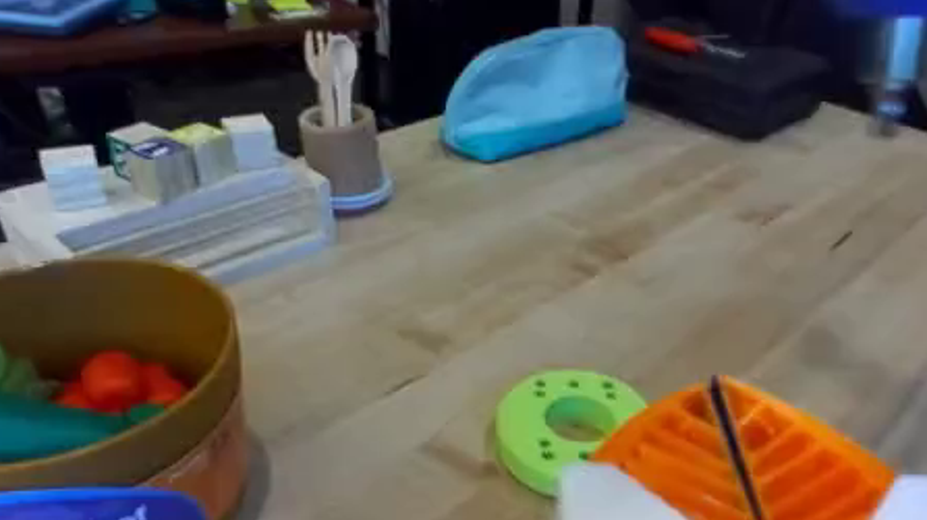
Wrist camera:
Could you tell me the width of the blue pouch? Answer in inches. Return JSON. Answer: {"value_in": 3.9}
